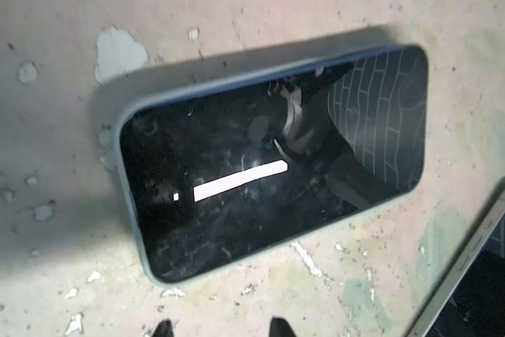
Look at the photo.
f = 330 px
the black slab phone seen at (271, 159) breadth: 72 mm.
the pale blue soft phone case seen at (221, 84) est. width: 73 mm.
